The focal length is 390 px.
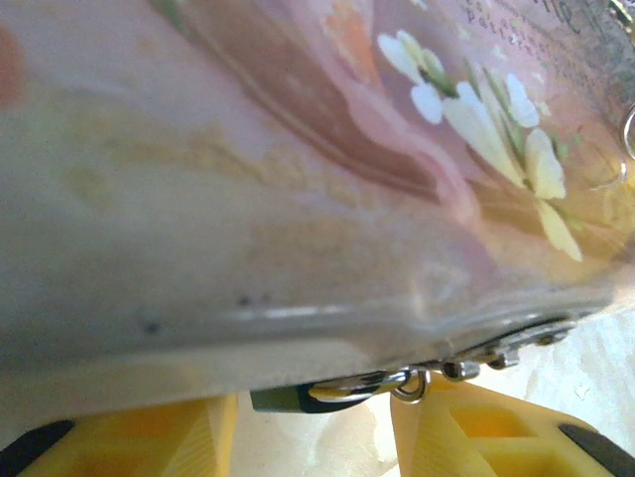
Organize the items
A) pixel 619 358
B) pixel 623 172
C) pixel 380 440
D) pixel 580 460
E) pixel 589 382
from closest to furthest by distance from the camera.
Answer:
pixel 580 460 → pixel 623 172 → pixel 380 440 → pixel 589 382 → pixel 619 358

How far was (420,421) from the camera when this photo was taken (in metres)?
0.072

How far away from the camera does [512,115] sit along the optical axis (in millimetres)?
56

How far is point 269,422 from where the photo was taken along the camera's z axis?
0.107 metres

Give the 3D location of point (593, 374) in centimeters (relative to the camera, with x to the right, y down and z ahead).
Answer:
(16.0, 7.5, 21.8)

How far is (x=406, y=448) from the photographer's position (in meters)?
0.081

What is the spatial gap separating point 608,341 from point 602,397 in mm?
45

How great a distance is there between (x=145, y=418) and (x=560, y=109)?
92mm

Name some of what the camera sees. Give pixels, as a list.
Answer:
- pink box (297, 199)

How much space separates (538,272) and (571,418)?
3.8 cm

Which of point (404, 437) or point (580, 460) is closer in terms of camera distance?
point (580, 460)

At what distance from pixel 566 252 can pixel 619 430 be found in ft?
0.773

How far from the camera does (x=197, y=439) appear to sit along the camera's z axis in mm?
64

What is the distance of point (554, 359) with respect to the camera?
200 mm

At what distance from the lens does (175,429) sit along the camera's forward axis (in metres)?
0.063

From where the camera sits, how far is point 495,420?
0.233 feet

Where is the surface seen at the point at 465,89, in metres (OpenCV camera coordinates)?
(0.020, -0.020, 0.050)

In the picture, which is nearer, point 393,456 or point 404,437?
point 404,437
